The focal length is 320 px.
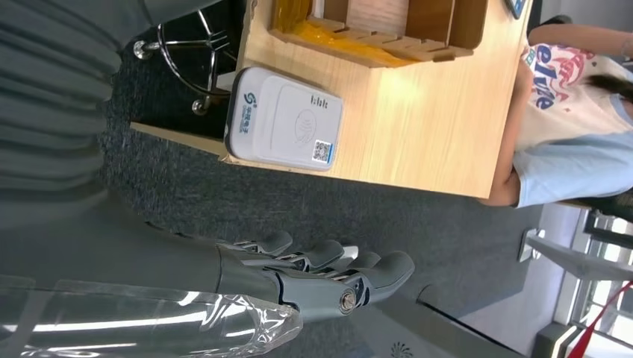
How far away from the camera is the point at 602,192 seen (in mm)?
692

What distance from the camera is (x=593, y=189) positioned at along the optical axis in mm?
687

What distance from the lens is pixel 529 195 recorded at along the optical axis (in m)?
0.709

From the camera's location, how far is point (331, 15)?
29.0 centimetres

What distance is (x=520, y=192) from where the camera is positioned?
70.7cm

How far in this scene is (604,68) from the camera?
820mm

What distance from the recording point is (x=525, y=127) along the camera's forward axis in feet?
2.542

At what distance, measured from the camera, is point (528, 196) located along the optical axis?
71.0cm
